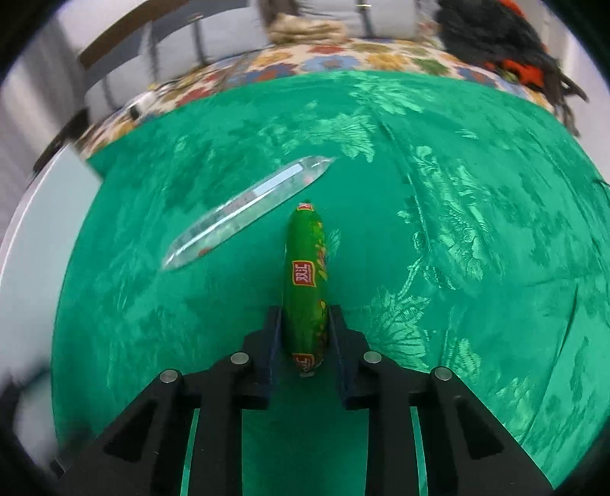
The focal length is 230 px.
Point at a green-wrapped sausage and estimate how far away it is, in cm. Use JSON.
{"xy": [305, 338], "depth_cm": 10.6}
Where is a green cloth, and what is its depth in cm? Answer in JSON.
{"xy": [464, 212], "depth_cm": 14.3}
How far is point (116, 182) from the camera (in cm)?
25.4
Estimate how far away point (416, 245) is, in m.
0.14
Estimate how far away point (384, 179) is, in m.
0.17
